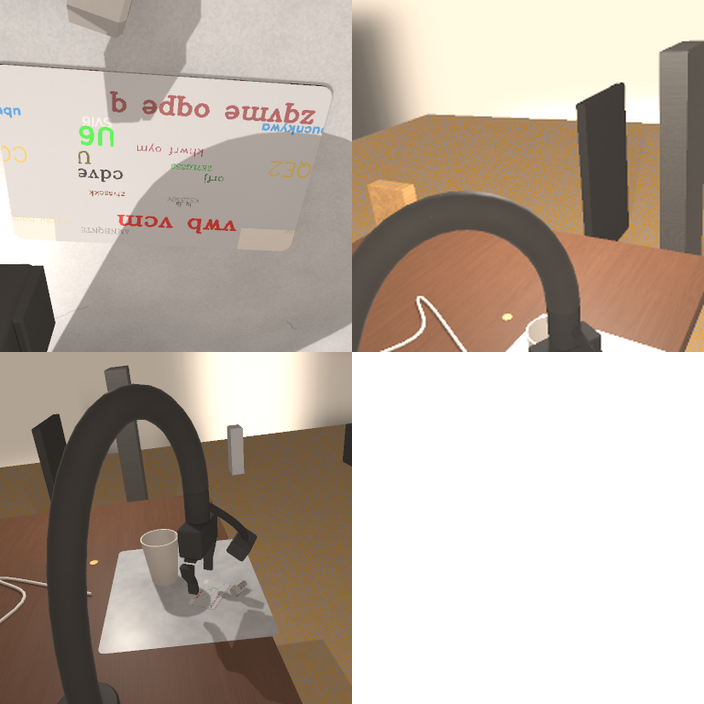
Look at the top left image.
Depth estimate for the surface at (350, 221), please.
The depth is 13.7 cm.
Measure how much further back the surface at (160, 341) is relative to the card at (156, 156).
4.0 cm, approximately.
20 cm — is the surface at (164, 63) closer than that to the camera?
yes
i need the depth for the surface at (330, 68)
Roughly 11.3 cm.
Is it more than 20 cm from the camera to the surface at (261, 114)?
no
Is the surface at (204, 188) in excess of 19 cm from the lens?
no
What's the spatial distance between the surface at (160, 341) and the card at (156, 156)?
Around 7.8 cm.
camera to the surface at (9, 47) distance pls
Estimated at 10.8 cm.
